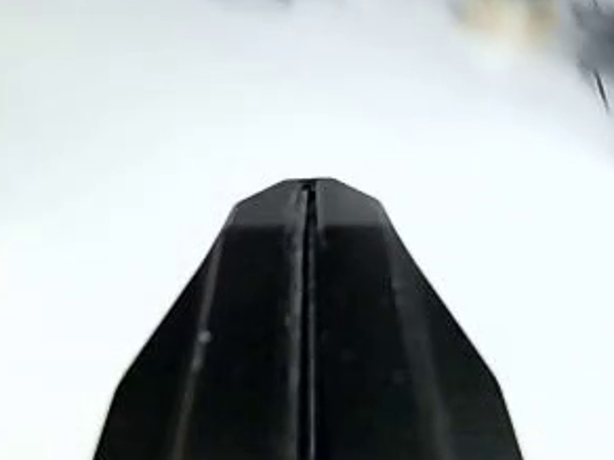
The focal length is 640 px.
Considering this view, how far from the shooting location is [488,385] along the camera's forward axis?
6.4 centimetres

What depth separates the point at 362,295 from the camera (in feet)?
0.229

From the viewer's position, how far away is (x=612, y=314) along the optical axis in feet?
1.418

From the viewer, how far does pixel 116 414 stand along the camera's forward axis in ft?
0.214

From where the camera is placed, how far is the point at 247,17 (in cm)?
66.1

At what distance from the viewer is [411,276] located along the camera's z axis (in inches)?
2.83
